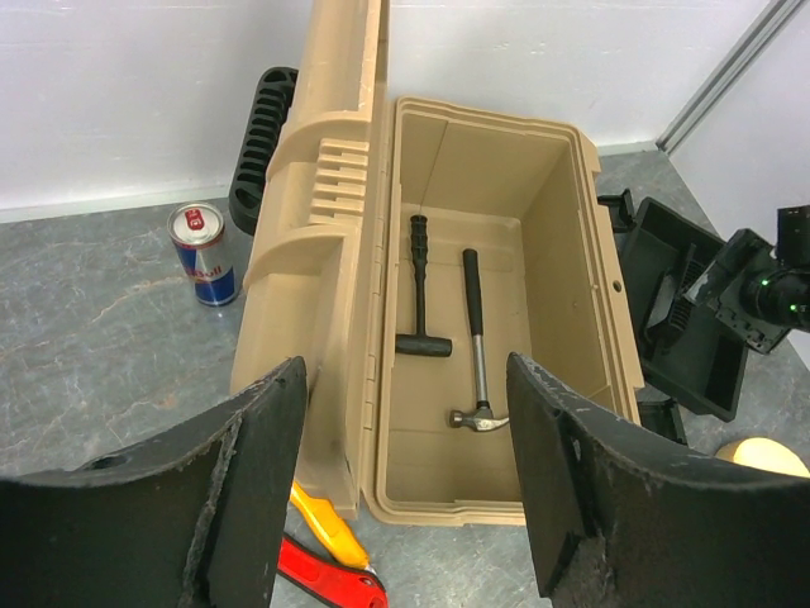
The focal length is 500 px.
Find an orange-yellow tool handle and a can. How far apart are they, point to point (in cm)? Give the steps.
Orange-yellow tool handle: pixel (324, 522), depth ~ 48.2 cm
Can: pixel (198, 222), depth ~ 48.4 cm
Gap across the image ~ 31.8 cm
Depth gap = 48.4 - 48.2 = 0.2 cm
Total distance = sqrt(gap across the image**2 + depth gap**2) = sqrt(31.8**2 + 0.2**2) = 31.8 cm
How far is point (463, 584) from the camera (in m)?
0.498
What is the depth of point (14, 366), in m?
0.513
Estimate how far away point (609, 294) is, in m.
0.484
